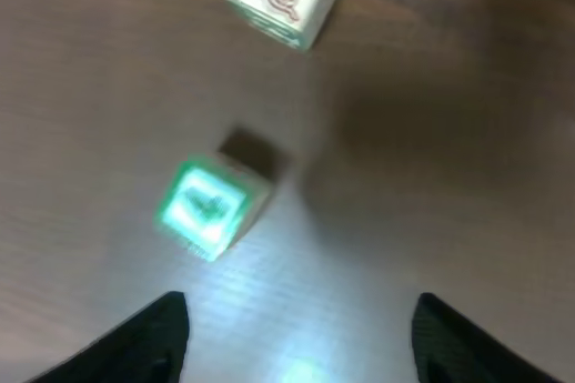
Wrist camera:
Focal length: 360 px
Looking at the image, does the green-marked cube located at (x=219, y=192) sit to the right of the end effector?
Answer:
no
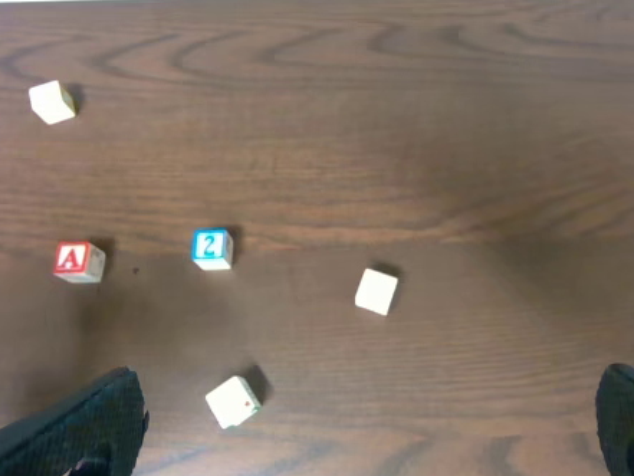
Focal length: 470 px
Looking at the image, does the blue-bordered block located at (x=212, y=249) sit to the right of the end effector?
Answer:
no
